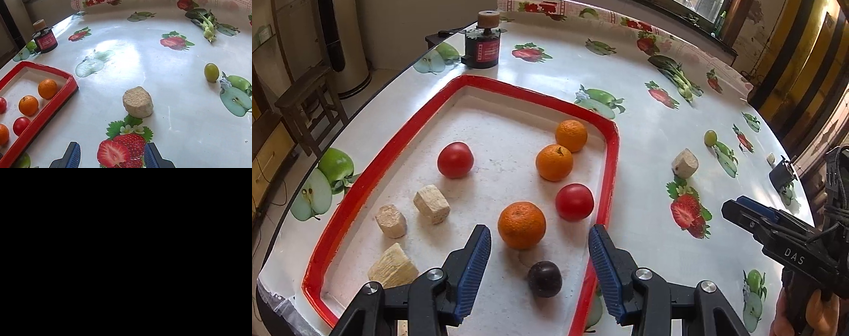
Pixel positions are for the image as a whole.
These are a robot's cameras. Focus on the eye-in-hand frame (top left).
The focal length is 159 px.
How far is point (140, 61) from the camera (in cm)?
28.0
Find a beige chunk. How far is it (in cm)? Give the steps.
Position in the image: (137, 102)
Endpoints: (132, 88), (143, 118)
Apparent span = √((143 - 132)² + (118 - 88)²) = 32 px
Real span ≈ 4.0 cm
Distance = focal length × real span / apparent span = 159 × 4.0 / 32 = 19.9 cm
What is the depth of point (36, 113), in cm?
24.7
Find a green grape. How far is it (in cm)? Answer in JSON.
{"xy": [211, 72], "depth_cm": 20.0}
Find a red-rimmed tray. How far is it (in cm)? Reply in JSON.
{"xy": [44, 113], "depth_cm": 21.3}
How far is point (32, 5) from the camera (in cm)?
156.9
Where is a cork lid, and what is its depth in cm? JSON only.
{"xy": [39, 25], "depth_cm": 34.7}
